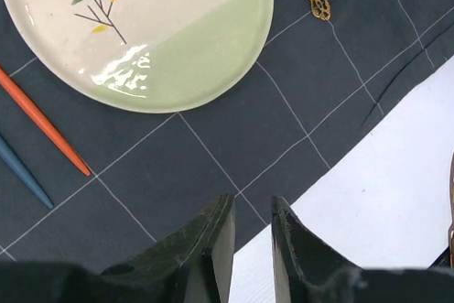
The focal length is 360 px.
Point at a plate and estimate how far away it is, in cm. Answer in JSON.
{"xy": [150, 25], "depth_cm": 29.4}
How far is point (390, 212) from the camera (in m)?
0.411
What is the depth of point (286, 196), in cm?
36.1
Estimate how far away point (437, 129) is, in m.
0.424
